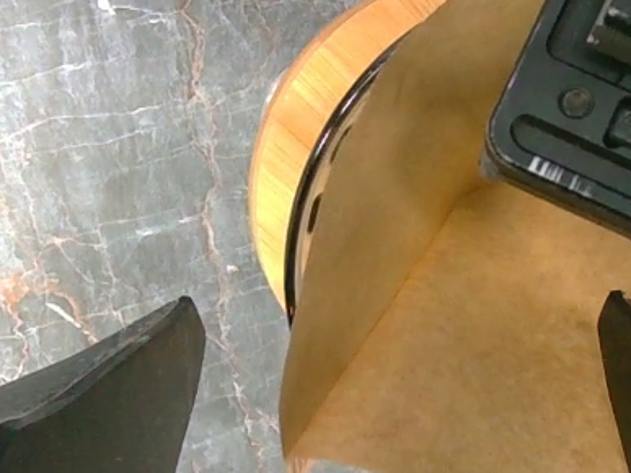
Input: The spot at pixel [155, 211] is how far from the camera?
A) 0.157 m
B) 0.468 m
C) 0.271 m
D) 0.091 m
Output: C)
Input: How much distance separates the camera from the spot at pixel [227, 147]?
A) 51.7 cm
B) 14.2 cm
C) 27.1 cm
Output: C)
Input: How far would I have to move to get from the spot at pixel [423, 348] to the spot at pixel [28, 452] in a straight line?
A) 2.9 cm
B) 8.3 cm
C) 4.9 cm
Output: B)
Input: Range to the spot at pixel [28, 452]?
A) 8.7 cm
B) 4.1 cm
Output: A)
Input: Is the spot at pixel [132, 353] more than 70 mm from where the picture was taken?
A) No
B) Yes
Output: B)
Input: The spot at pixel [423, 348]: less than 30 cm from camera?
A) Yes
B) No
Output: A)
